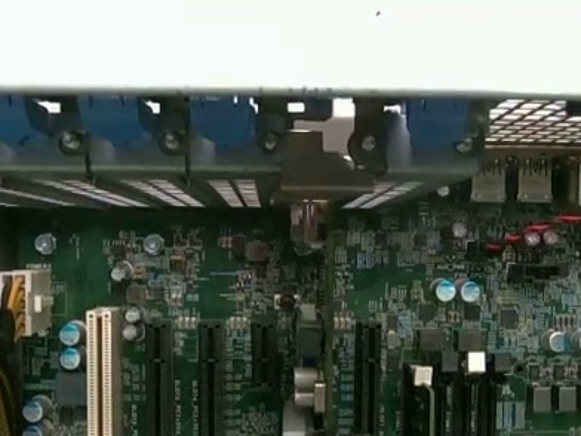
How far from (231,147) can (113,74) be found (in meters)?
0.042

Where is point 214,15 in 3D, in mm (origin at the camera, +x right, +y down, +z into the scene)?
(-10, -27, 81)

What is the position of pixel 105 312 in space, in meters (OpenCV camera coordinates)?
(-0.067, 0.034, 0.211)

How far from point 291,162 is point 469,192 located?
0.120 metres

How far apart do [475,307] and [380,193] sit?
3.55 inches

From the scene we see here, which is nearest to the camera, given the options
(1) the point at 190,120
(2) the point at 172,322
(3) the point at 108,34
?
(3) the point at 108,34

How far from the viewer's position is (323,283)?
0.225 m

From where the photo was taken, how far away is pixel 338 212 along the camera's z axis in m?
0.230

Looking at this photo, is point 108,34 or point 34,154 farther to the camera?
point 34,154

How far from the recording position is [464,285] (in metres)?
0.220

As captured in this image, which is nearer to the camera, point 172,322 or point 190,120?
point 190,120

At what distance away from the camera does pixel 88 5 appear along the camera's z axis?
0.081 m

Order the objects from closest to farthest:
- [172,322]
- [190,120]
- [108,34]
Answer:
[108,34] < [190,120] < [172,322]

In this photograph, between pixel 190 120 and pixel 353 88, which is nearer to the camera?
pixel 353 88

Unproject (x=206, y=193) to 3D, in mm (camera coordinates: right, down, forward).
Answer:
(-24, -7, 170)

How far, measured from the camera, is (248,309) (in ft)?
0.740

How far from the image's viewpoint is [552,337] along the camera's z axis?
22.0 cm

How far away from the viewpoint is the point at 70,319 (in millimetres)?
223

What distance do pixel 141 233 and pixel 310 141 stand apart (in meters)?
0.123

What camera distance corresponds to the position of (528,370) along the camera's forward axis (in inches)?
8.93

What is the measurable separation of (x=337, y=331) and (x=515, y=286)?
2.89 inches

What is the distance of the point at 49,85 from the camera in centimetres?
8.1

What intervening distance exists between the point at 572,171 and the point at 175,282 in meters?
0.153
